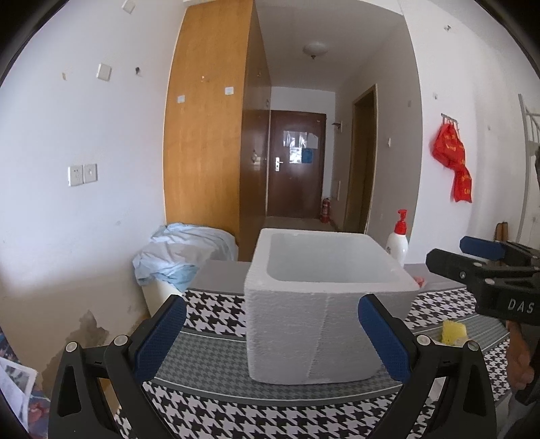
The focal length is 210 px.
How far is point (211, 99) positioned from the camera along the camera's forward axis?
117.0 cm

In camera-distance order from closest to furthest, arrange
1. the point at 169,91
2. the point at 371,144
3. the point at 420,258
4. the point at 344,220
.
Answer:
the point at 169,91 → the point at 420,258 → the point at 371,144 → the point at 344,220

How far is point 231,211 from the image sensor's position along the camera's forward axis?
56.28 inches

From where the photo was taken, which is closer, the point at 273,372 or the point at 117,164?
the point at 273,372

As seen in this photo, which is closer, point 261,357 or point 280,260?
point 261,357

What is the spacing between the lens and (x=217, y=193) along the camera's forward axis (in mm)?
1392

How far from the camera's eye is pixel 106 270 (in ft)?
2.716

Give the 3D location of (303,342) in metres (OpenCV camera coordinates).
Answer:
(0.033, 0.111, 0.191)

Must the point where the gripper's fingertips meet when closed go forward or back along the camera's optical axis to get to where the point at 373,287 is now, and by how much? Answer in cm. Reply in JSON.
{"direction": "forward", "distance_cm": 4.4}

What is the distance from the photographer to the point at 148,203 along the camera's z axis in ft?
3.961

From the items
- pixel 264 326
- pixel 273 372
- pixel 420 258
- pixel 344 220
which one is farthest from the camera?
pixel 344 220

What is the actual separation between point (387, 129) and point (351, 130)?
1.044 metres

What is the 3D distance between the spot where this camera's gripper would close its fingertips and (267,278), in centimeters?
6.2

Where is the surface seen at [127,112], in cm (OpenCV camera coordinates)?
(-81.6, -69.2, 81.0)

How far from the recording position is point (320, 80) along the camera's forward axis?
108.75 inches

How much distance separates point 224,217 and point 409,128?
5.247 ft

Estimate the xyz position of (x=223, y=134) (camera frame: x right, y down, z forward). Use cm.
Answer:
(-32.4, -67.2, 125.4)

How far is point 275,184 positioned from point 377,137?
7.462 feet

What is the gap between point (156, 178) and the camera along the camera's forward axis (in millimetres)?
1266

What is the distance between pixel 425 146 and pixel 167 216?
1.999m

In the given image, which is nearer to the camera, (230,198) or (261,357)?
(261,357)

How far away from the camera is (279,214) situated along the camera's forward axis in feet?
13.146

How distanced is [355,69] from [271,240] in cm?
318.1

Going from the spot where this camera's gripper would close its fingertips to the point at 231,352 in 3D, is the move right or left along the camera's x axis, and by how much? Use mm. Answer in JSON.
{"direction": "left", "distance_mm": 61}

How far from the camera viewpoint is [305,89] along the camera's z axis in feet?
10.527

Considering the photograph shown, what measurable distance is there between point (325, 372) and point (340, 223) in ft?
10.124

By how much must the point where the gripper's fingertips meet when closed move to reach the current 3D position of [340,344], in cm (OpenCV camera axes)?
(7.4, 8.3, 6.1)
